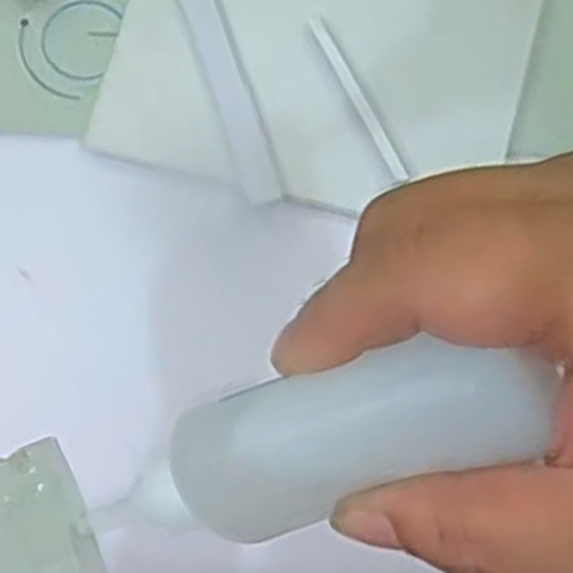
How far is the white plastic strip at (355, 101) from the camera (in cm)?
70.8
